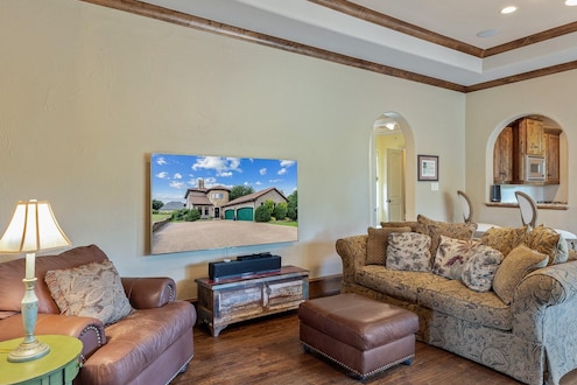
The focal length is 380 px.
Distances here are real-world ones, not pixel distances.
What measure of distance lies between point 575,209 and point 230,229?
452 centimetres

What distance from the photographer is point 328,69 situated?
183 inches

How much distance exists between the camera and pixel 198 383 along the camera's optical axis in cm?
248

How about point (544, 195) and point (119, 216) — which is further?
point (544, 195)

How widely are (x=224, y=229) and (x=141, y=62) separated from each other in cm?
171

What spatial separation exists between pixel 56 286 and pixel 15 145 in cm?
134

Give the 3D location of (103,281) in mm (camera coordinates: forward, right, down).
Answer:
(2415, -1210, 583)

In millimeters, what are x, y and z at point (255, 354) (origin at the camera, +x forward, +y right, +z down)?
(2941, -260, 1283)

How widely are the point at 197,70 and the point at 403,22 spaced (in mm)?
2375

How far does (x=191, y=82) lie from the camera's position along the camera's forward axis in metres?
3.70

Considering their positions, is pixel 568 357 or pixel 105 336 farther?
pixel 568 357

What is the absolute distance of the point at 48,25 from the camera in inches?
120

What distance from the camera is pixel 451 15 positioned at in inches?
166

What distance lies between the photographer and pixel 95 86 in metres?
3.21

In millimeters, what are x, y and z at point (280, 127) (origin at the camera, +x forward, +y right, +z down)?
(4262, -94, -716)

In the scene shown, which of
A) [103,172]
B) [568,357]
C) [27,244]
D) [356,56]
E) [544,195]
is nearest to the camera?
[27,244]

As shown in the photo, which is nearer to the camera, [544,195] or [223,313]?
[223,313]

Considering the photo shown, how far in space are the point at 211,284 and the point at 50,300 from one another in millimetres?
1319

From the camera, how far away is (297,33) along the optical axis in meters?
3.98

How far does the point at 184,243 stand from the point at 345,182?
2.19 metres

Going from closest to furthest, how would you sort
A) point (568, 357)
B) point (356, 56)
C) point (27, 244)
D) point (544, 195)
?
point (27, 244), point (568, 357), point (356, 56), point (544, 195)

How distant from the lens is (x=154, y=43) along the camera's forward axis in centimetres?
350

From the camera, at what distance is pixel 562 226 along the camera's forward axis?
17.0 ft
